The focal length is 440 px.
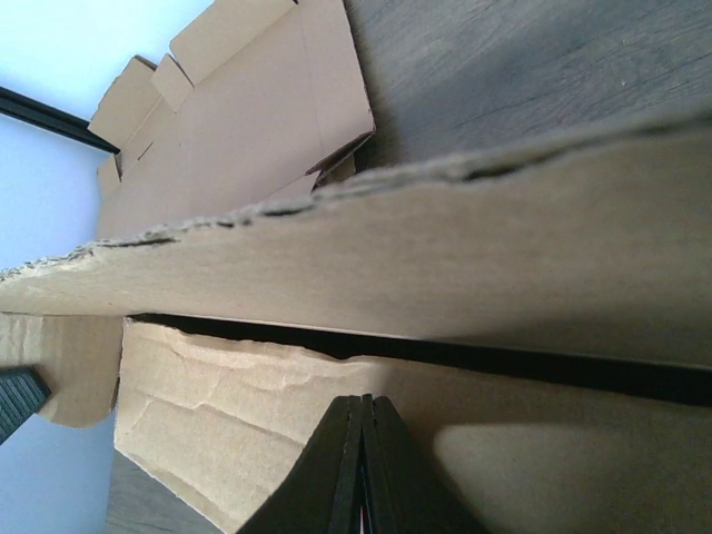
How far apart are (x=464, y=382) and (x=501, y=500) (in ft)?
0.071

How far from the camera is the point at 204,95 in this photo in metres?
0.561

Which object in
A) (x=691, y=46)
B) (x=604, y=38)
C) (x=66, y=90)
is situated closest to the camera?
(x=691, y=46)

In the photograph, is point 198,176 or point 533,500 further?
point 198,176

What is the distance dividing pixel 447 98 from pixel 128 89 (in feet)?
1.741

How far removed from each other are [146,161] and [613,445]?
0.702 meters

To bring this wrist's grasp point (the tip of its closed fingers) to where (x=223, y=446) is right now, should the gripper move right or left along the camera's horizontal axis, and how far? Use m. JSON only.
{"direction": "left", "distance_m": 0.042}

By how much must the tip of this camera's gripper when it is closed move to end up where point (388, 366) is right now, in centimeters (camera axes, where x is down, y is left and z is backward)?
(-1.2, -0.6, -0.4)

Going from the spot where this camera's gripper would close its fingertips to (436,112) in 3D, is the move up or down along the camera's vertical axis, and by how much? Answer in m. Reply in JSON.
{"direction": "up", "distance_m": 0.156}

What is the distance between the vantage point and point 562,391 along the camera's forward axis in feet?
0.250

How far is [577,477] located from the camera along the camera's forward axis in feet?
0.234

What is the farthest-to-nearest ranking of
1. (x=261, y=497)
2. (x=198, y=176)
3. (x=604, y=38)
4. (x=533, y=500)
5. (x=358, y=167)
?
(x=198, y=176) → (x=358, y=167) → (x=604, y=38) → (x=261, y=497) → (x=533, y=500)

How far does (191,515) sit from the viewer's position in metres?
0.457

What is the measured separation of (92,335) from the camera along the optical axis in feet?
0.606

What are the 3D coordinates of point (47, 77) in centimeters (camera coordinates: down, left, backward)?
(-28.5, 46.1, -64.6)

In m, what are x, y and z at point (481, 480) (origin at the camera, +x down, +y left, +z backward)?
(0.040, -0.024, -0.081)

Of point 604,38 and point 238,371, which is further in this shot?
point 604,38

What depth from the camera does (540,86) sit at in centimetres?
28.5

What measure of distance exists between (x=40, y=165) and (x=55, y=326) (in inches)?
26.91

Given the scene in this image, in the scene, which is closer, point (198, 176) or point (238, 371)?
point (238, 371)

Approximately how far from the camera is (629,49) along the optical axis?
0.251m

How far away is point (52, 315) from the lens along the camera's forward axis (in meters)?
0.173

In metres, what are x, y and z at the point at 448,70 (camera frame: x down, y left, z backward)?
(-0.155, -0.075, -0.341)

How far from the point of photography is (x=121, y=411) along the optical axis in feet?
0.608

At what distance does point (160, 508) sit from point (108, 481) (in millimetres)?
224

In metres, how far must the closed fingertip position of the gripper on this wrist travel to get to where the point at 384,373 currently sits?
0.012

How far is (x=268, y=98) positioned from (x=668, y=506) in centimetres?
48.9
